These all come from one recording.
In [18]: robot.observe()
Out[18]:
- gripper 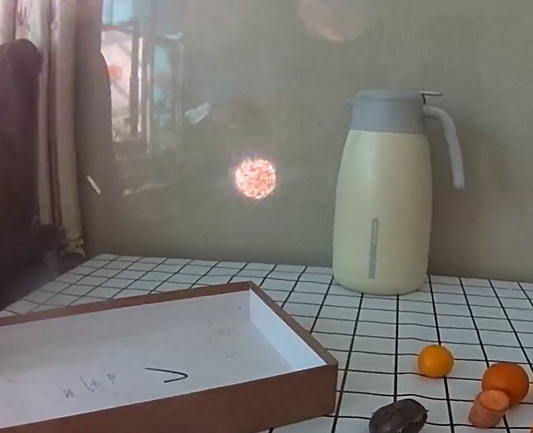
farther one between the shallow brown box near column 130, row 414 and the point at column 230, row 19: The point at column 230, row 19.
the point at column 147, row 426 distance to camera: 31.5 centimeters.
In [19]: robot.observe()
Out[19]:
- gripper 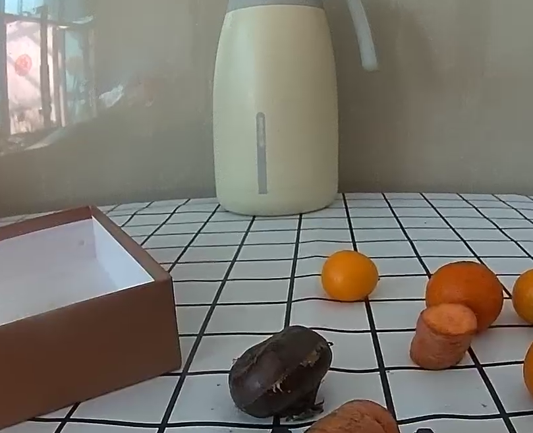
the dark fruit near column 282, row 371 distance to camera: 17.2 centimeters.
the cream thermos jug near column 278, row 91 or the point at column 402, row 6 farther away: The point at column 402, row 6.
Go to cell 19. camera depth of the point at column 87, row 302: 19.8 centimeters.
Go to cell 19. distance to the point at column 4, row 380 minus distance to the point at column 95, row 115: -45.7 centimeters.
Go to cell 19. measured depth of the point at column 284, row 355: 17.7 centimeters.
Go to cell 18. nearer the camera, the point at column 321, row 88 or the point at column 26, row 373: The point at column 26, row 373.
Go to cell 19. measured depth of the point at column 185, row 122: 63.0 centimeters.
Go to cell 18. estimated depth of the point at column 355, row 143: 63.5 centimeters.
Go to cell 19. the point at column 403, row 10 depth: 56.6 centimeters.
